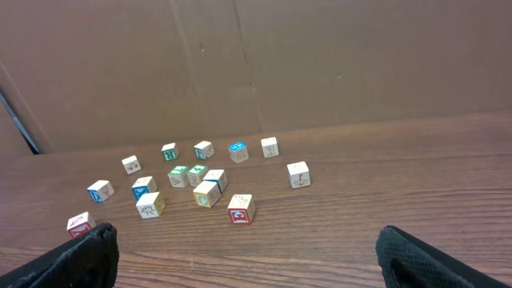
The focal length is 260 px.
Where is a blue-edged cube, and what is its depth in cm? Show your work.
Location: (145, 186)
Edge pixels: (133, 191), (154, 181)
Apparent size = √((154 − 133)² + (191 − 181)²) = 23 px
Actual size ≈ 4.1 cm
Depth = focal length × actual size ÷ apparent size = 260 × 4.1 ÷ 23 = 46.3 cm
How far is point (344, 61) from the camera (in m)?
0.543
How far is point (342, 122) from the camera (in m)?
0.602
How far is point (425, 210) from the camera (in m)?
0.326
